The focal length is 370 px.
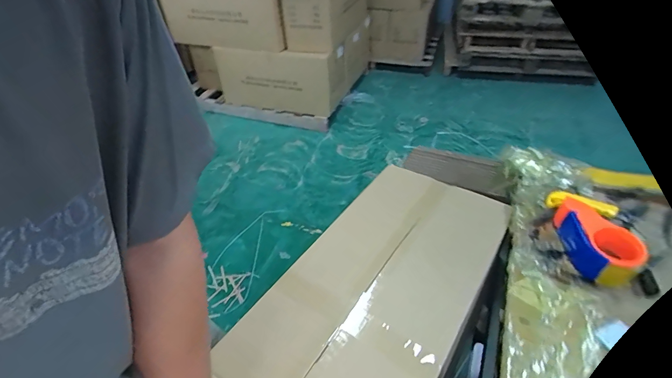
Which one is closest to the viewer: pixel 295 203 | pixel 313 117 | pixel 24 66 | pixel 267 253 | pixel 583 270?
pixel 24 66

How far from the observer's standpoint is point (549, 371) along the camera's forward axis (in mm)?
524

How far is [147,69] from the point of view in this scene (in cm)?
23.3

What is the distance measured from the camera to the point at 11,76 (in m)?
0.153

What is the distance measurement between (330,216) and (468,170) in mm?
829

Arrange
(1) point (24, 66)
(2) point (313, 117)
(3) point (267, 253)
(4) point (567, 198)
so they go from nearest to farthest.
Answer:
(1) point (24, 66) < (4) point (567, 198) < (3) point (267, 253) < (2) point (313, 117)

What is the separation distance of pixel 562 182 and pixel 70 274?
857mm

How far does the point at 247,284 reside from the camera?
5.108ft

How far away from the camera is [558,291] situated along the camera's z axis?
0.611m

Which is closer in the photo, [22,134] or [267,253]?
[22,134]

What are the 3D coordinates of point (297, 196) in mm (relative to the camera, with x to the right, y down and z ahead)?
(-201, 38, 1932)

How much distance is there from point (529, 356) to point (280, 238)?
1.308 m

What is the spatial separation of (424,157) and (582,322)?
0.697 m

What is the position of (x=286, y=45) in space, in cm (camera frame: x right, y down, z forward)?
(-29.3, -84.3, 217.8)

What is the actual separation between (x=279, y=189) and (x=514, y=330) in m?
1.569

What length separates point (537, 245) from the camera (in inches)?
27.04

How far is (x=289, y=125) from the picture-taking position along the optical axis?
237.1cm

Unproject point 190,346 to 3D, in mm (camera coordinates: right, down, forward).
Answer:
(-148, 160, 377)

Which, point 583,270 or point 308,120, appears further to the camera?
point 308,120

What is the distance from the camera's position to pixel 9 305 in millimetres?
202

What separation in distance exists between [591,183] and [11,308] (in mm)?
931

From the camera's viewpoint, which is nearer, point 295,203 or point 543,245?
point 543,245

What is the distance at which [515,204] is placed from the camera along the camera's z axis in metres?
0.763
